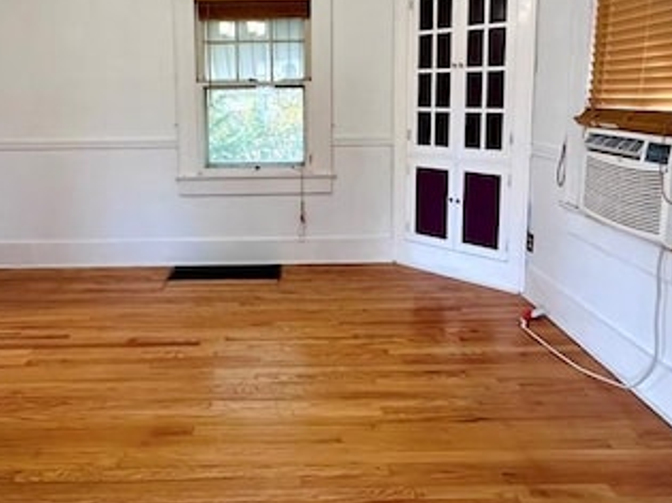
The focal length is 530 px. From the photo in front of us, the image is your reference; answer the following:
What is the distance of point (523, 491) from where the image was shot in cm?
199

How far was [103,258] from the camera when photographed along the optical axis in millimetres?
4067

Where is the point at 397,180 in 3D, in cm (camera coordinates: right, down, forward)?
(45, -59, 408)

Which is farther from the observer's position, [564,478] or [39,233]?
[39,233]

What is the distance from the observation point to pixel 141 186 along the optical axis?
156 inches

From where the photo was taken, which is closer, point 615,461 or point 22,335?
point 615,461

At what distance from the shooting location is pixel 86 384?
99.0 inches

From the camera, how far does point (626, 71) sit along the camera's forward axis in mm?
2406

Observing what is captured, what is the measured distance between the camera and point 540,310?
3386 millimetres

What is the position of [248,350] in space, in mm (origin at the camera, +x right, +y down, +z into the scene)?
(-468, 474, 2851)

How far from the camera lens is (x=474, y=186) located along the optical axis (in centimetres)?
372

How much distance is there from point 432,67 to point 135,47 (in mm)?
2170

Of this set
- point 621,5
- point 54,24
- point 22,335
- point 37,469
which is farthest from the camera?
point 54,24

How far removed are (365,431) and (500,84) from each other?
2339 mm

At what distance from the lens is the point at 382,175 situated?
410 cm

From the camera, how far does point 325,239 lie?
4.20 meters

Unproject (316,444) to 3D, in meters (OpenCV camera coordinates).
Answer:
(-0.09, 0.69, 2.17)

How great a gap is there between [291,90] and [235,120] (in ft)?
1.59

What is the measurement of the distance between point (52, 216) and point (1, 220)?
393mm

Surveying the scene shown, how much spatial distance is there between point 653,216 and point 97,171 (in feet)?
11.6

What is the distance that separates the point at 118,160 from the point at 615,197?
3249mm

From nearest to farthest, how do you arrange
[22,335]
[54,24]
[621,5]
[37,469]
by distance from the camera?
[37,469], [621,5], [22,335], [54,24]

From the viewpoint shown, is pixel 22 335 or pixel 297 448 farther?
pixel 22 335
